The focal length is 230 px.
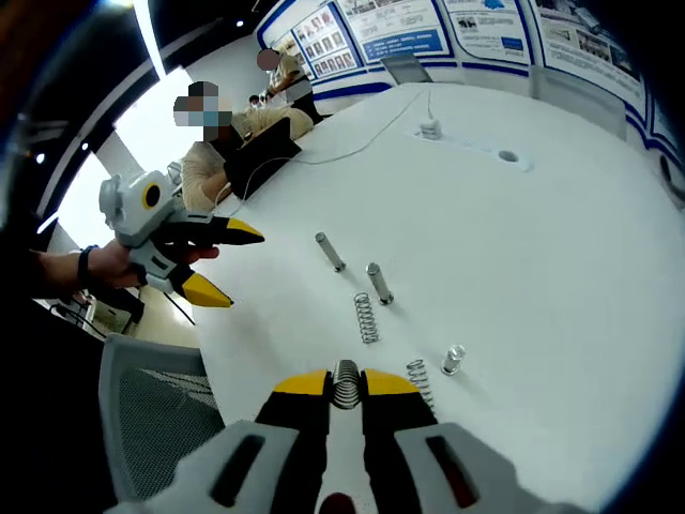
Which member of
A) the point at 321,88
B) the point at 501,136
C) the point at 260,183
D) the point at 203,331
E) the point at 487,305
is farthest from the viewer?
the point at 321,88

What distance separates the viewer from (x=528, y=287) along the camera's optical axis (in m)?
0.17

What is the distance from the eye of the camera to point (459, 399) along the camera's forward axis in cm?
14.7

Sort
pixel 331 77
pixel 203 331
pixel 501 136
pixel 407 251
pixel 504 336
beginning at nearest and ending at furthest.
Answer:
pixel 504 336
pixel 407 251
pixel 203 331
pixel 501 136
pixel 331 77

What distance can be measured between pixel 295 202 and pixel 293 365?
0.981 ft

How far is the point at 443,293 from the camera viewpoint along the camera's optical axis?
210mm

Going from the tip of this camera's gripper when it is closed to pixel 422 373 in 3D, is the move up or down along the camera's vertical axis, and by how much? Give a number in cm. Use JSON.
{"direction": "down", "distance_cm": 2.9}

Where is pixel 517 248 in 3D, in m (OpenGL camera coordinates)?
(0.193, 0.019, -0.201)

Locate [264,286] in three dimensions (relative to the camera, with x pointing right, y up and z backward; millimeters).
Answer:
(-118, -30, -307)

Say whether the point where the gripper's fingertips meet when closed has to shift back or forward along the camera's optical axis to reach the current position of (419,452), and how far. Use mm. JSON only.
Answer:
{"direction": "back", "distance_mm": 81}

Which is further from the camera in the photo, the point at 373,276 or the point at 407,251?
the point at 407,251

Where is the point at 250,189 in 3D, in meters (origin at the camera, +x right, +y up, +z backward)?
(-0.251, 0.200, -0.528)

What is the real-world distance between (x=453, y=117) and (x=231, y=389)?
70.8 centimetres

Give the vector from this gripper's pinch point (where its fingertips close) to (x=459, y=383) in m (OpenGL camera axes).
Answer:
(0.092, -0.039, -0.030)

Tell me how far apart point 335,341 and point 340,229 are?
0.16m

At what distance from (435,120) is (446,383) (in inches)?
17.70

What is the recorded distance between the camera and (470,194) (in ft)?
0.89

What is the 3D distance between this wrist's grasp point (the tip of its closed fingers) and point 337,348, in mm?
94

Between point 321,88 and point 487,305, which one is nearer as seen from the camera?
point 487,305

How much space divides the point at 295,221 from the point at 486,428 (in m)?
0.38

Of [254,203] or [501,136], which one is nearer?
[501,136]

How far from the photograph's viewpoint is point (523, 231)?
8.20 inches

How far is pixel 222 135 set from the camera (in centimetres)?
61.6

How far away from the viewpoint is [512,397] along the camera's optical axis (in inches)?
5.00

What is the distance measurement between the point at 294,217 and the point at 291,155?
1.026 feet

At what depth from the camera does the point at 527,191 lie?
0.778 ft

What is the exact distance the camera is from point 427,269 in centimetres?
23.3
